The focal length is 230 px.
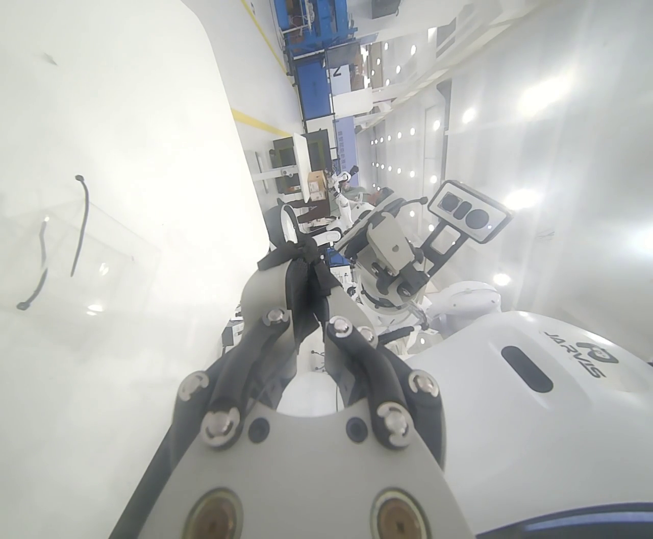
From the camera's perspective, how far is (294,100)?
5.117 m

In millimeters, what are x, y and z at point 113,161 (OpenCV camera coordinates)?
(-249, -132, 282)

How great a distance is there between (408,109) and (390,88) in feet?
2.279

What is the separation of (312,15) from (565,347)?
6120 mm

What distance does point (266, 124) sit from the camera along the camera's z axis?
3.123 metres

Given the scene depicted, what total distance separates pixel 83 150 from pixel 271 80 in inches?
174.32

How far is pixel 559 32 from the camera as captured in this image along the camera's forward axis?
3.034 metres

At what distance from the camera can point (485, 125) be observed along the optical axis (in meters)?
4.180

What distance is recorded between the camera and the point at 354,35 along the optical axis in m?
4.366

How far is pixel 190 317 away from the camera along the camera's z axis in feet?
1.225

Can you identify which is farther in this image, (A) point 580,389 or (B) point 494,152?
(B) point 494,152

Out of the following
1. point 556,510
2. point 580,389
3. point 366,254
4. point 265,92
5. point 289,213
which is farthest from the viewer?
point 265,92

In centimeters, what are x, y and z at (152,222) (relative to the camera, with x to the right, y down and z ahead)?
(-23.3, -6.5, 32.8)

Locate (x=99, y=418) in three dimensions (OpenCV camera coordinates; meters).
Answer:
(-0.216, 0.152, 0.229)

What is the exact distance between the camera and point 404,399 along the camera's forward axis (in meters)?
0.067

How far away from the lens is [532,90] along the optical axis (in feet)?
11.229

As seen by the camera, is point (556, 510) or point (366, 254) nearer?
point (366, 254)

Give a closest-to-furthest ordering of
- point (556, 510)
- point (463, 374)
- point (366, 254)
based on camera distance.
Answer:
point (366, 254)
point (556, 510)
point (463, 374)

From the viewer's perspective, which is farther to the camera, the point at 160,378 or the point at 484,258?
the point at 484,258

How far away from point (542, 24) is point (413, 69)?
2735 millimetres

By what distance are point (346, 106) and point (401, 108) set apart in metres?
1.517

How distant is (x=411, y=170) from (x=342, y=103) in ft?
8.309

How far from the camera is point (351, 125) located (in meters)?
5.921
